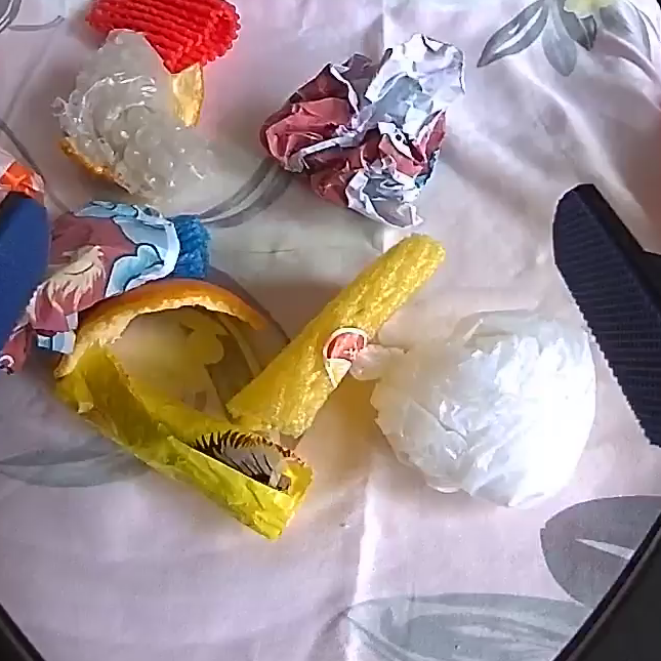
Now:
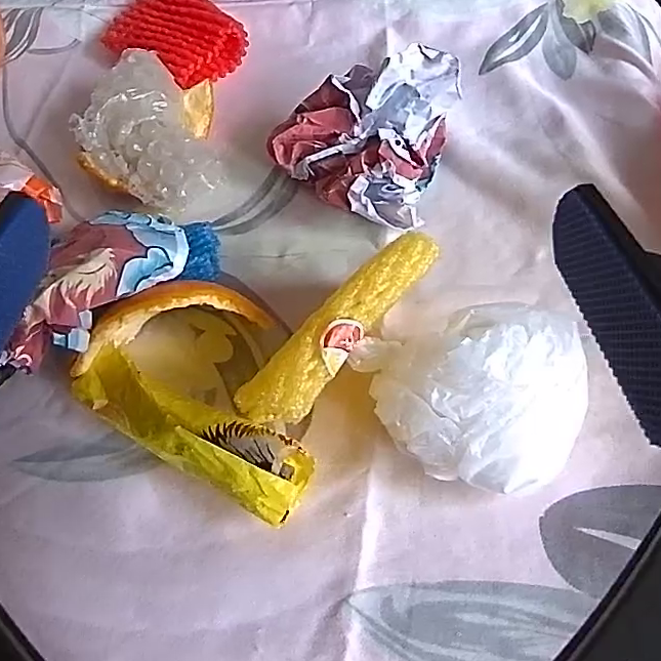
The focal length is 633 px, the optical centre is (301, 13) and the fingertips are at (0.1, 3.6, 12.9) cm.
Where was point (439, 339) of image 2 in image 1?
[446, 349]
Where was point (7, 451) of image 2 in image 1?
out of view
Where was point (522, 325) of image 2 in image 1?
[533, 337]
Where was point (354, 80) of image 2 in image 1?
[352, 70]
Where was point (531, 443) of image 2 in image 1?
[538, 456]
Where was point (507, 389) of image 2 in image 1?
[517, 403]
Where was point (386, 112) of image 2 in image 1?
[386, 104]
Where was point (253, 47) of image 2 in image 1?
[245, 31]
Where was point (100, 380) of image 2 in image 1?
[86, 383]
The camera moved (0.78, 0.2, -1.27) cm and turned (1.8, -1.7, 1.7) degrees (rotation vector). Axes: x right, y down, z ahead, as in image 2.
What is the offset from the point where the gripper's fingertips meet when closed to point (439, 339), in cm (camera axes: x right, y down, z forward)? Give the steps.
In image 1: (446, 349)
Lens distortion: too large to triangulate
Depth by eye ≈ 16.1 cm
Right of the camera ≈ 3.9 cm
Down from the camera ≈ 9.3 cm
From the fingertips = (right, down, depth) - fingertips = (3.9, 9.3, 16.1) - (0.1, 3.6, 12.9) = (3.8, 5.7, 3.2) cm
Between the fingers? no
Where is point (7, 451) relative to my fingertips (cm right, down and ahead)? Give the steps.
In image 1: out of view, so can't triangulate
Depth by eye ≈ 17.8 cm
Right of the camera ≈ -11.2 cm
Down from the camera ≈ 16.7 cm
From the fingertips = (right, down, depth) - fingertips = (-11.2, 16.7, 17.8) - (0.1, 3.6, 12.9) = (-11.3, 13.1, 4.9) cm
Between the fingers? no
